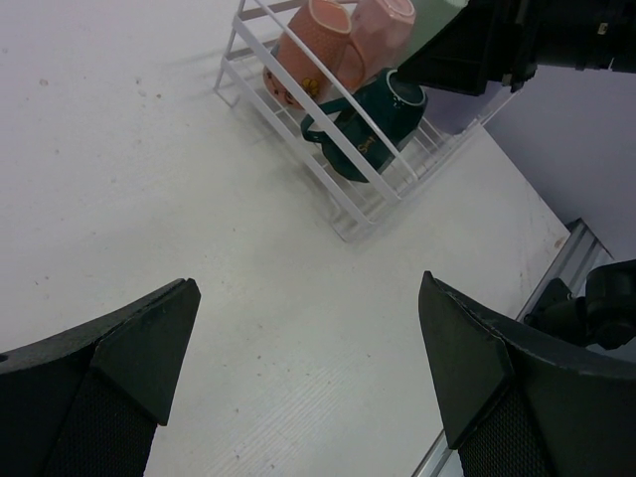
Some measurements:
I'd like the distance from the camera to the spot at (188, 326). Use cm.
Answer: 15cm or so.
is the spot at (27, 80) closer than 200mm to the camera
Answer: no
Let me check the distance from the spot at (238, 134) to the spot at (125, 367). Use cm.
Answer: ~41cm
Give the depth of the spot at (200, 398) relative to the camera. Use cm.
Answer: 33cm or so.
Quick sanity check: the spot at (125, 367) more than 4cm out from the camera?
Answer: yes
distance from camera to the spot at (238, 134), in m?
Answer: Estimated at 0.47m.
